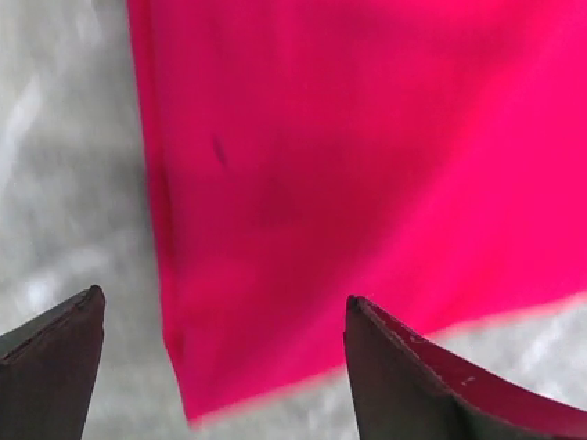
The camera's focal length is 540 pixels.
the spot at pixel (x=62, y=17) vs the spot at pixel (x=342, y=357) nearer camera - the spot at pixel (x=62, y=17)
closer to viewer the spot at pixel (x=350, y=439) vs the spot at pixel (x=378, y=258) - the spot at pixel (x=378, y=258)
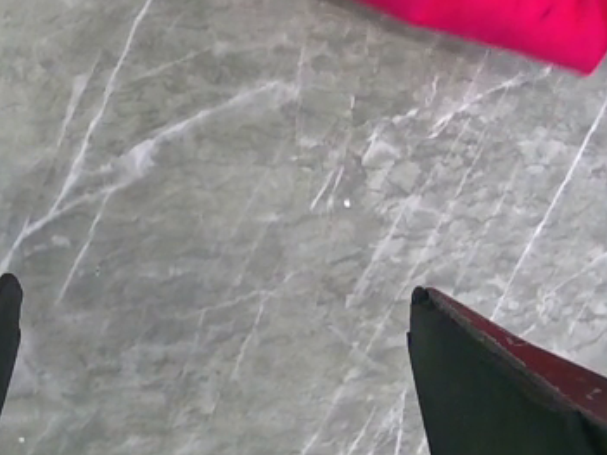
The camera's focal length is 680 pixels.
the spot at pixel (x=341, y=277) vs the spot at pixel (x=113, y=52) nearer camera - the spot at pixel (x=113, y=52)
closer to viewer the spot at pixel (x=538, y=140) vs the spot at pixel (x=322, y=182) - the spot at pixel (x=322, y=182)
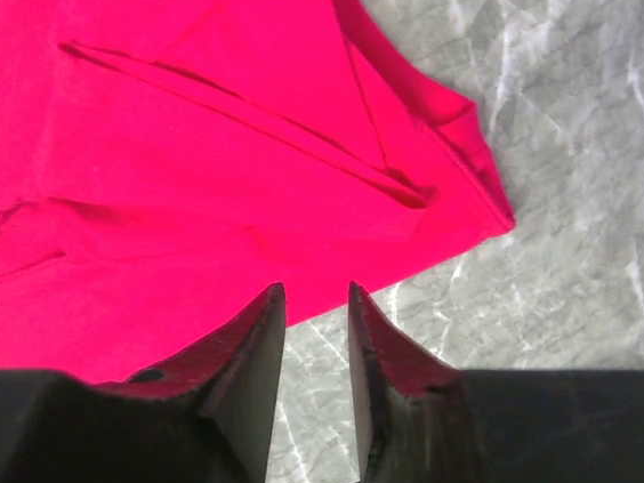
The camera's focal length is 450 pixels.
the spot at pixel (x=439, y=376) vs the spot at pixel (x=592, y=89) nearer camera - the spot at pixel (x=439, y=376)
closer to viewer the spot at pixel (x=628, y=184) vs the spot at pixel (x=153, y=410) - the spot at pixel (x=153, y=410)
